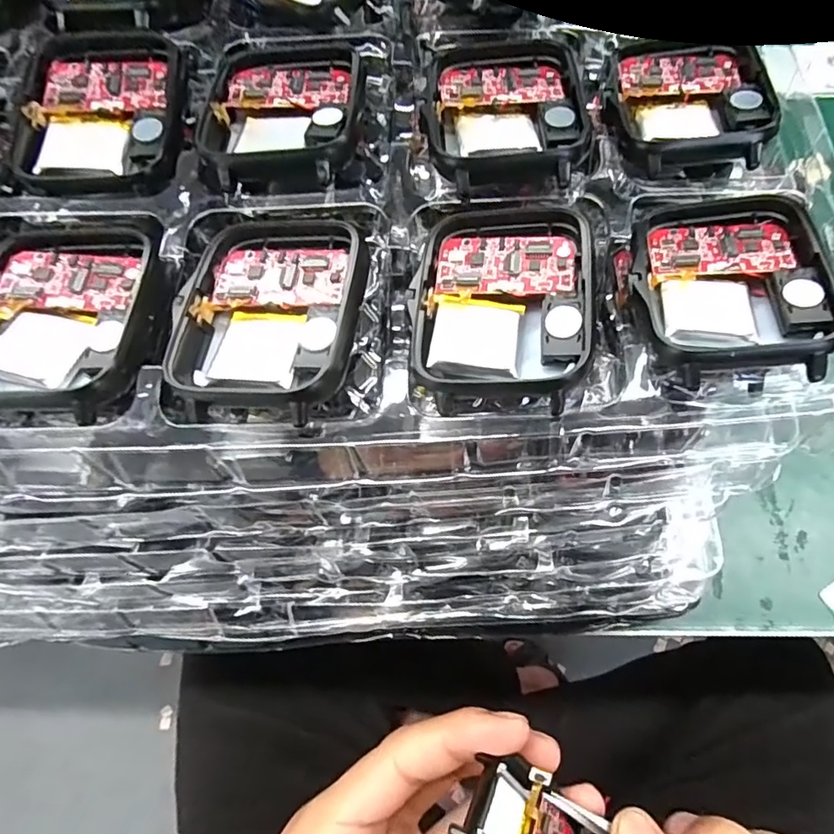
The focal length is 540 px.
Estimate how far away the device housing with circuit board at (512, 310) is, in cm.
11.5
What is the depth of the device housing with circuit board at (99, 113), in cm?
13.4
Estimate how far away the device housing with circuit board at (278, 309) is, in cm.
11.5
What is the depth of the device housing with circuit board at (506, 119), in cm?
13.2
